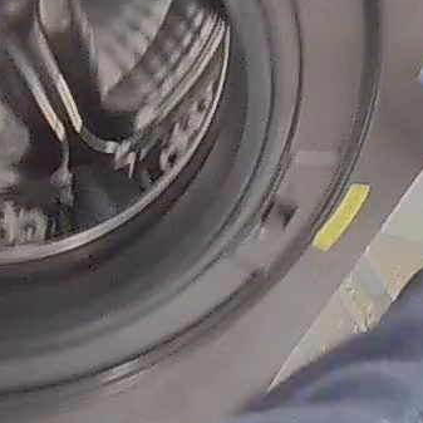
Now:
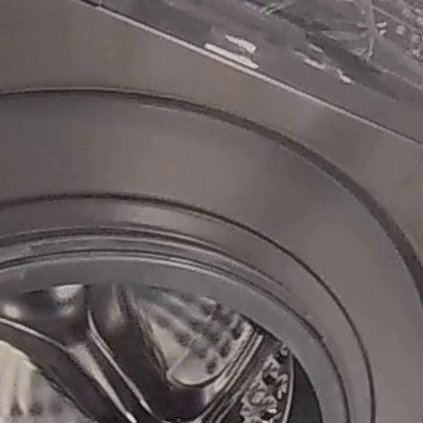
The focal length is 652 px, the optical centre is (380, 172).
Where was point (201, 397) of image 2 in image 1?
[134, 122]
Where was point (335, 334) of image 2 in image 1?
[274, 0]
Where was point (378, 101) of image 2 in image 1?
out of view
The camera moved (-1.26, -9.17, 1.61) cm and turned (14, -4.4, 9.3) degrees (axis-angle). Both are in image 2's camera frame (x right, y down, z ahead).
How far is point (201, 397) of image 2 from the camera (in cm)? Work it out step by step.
In image 1: (134, 122)
Lens distortion: too large to triangulate
Estimated depth ≈ 69.5 cm
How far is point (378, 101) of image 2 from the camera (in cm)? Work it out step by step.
In image 1: out of view, so can't triangulate
Estimated depth ≈ 32.2 cm
